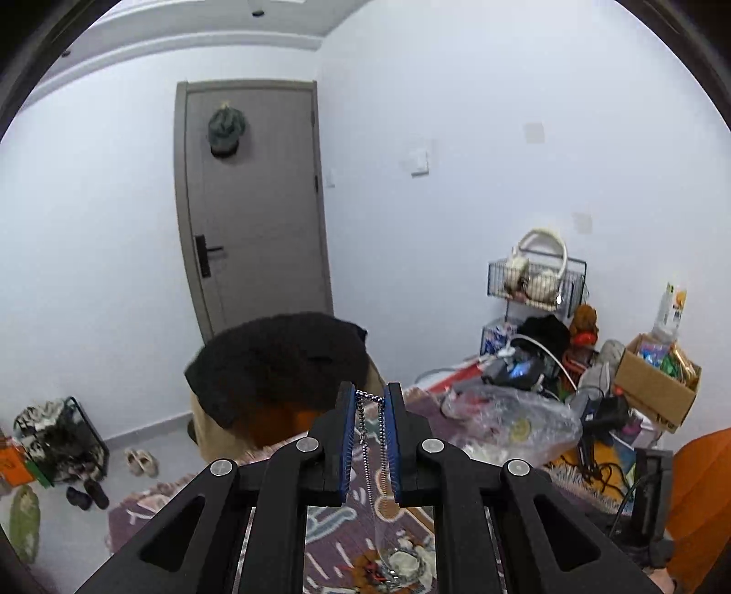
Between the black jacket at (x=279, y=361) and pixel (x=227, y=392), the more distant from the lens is the black jacket at (x=279, y=361).
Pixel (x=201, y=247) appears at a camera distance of 129.3 cm.
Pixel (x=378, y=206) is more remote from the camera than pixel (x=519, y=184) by 55.9 cm.
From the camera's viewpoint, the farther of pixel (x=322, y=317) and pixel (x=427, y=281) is pixel (x=427, y=281).
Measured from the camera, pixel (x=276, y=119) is 128.3 cm away.
